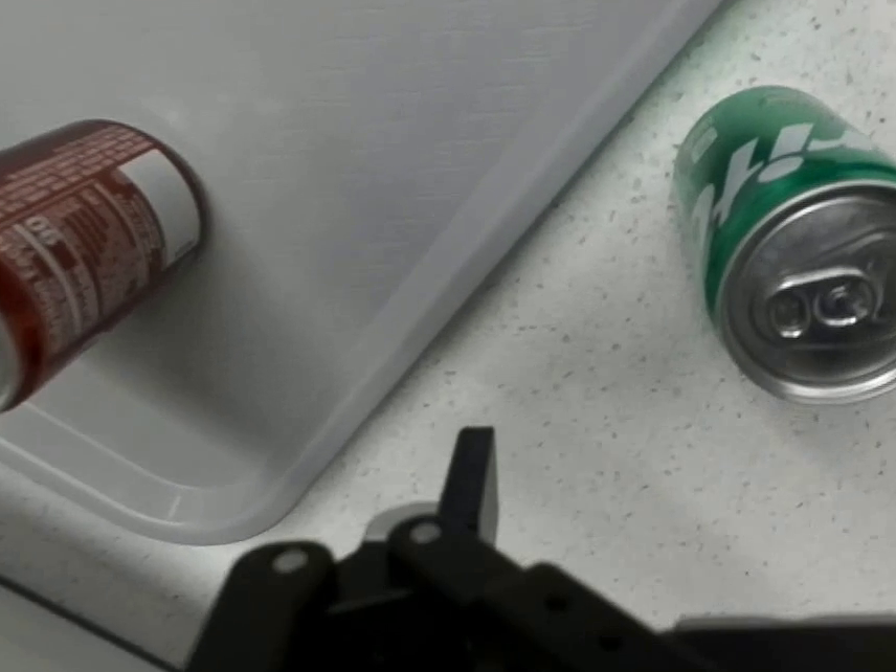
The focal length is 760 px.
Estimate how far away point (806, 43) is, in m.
0.236
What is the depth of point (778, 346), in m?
0.173
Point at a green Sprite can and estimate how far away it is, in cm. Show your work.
Pixel: (824, 236)
Edges: (730, 352), (884, 154)
Apparent span = sqrt((884 - 730)^2 + (352 - 154)^2) = 251 px
True span ≈ 5.3 cm
Distance = focal length * true span / apparent span = 760 * 5.3 / 251 = 16.0 cm
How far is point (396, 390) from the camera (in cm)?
30.8
